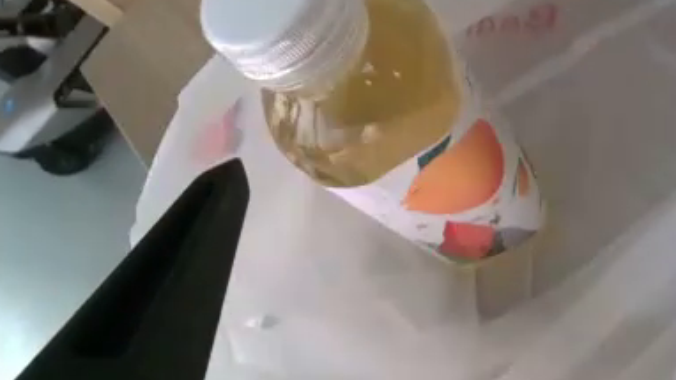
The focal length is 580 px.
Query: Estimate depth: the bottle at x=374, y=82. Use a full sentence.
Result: The distance from the camera to the bottle at x=374, y=82 is 0.158 metres.
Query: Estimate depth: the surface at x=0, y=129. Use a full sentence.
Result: The distance from the camera to the surface at x=0, y=129 is 1.567 metres.
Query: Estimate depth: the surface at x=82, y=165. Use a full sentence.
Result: The distance from the camera to the surface at x=82, y=165 is 1.689 metres.
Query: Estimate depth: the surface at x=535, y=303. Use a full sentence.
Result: The distance from the camera to the surface at x=535, y=303 is 0.223 metres.
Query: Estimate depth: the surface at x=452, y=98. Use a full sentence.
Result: The distance from the camera to the surface at x=452, y=98 is 0.168 metres.
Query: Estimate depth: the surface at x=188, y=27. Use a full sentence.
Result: The distance from the camera to the surface at x=188, y=27 is 0.462 metres.
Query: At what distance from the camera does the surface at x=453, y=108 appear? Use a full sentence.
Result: Seen from the camera, the surface at x=453, y=108 lies at a depth of 0.168 metres.
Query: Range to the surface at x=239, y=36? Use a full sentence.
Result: The camera is separated from the surface at x=239, y=36 by 0.140 metres.
